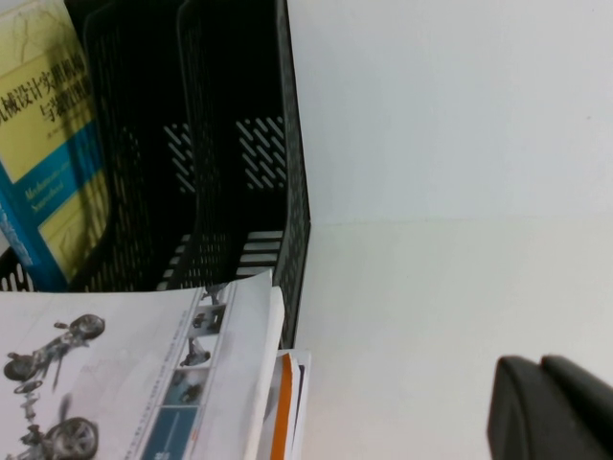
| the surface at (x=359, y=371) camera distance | 52.9 cm |
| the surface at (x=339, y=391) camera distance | 51.4 cm |
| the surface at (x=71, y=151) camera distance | 56.0 cm |
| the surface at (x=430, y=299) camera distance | 59.2 cm |
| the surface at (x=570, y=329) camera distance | 54.1 cm |
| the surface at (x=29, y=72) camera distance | 50.6 cm |
